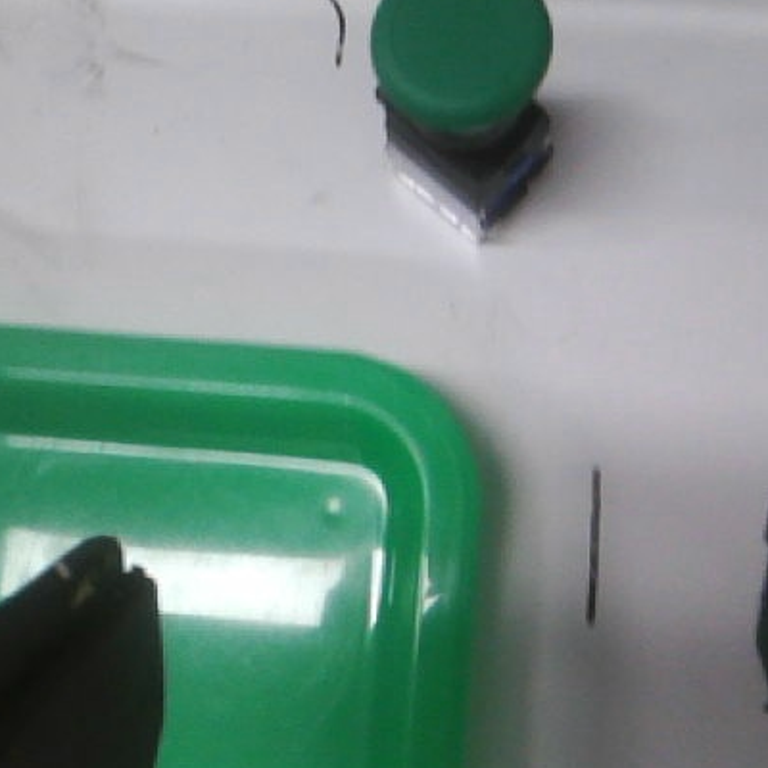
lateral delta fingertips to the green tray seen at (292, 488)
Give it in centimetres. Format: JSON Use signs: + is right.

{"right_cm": -4.2}

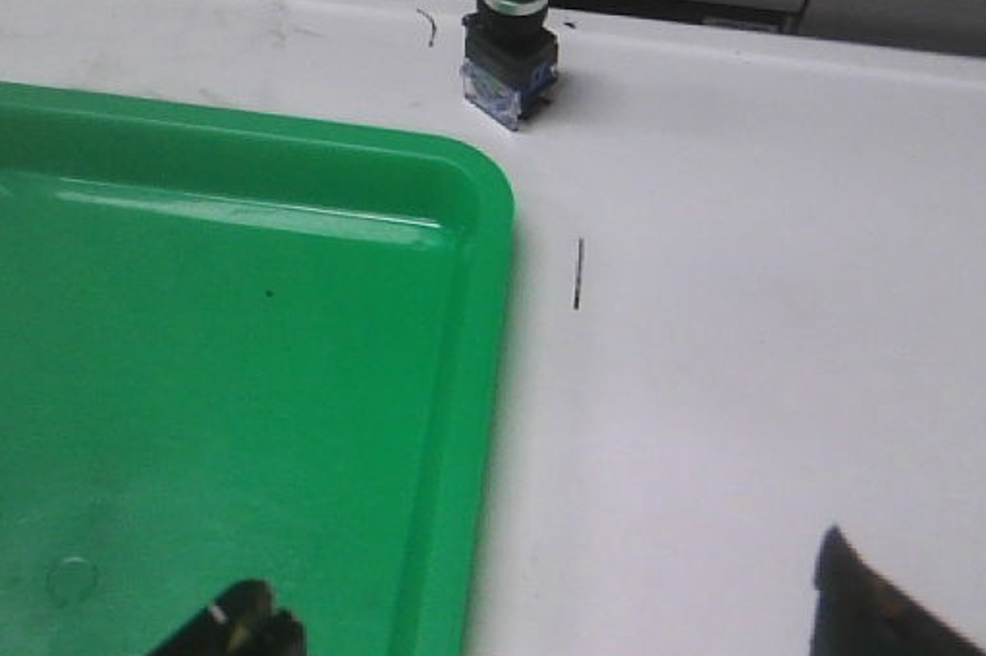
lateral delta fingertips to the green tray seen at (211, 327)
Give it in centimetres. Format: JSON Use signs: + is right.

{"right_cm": -13.0}

